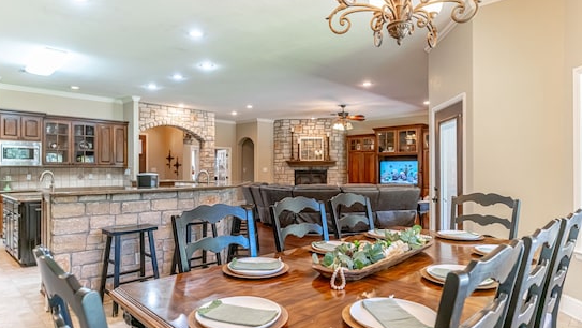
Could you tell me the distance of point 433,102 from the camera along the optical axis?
15.2 ft

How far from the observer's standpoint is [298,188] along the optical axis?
21.0ft

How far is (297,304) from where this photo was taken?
4.37ft

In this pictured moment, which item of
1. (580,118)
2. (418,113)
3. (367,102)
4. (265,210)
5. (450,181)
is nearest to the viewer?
(580,118)

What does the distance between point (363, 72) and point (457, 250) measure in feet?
14.0

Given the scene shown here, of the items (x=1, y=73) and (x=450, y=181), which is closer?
(x=450, y=181)

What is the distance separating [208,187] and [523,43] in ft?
11.2

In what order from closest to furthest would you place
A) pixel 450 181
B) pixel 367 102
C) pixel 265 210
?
pixel 450 181 < pixel 265 210 < pixel 367 102

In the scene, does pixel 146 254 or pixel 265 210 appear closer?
pixel 146 254

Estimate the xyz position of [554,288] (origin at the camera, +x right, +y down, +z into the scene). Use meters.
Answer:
(1.18, 0.56, 1.73)

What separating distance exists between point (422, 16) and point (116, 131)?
7.11 meters

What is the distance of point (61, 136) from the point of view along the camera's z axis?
23.4 ft

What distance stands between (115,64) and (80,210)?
2.82 m

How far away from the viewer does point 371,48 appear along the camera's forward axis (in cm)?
479

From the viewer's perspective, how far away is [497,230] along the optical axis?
141 inches

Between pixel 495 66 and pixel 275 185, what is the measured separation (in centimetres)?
411

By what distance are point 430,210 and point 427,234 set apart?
2275 millimetres

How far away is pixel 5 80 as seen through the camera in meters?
6.35

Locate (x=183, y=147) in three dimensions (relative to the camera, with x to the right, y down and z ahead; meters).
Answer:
(-3.36, -0.52, 11.55)

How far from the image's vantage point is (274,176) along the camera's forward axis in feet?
38.2

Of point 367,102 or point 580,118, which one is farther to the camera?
point 367,102

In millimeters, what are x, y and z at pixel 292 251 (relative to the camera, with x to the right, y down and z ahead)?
(4, 488, 2100)

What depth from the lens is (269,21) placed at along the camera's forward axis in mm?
3842
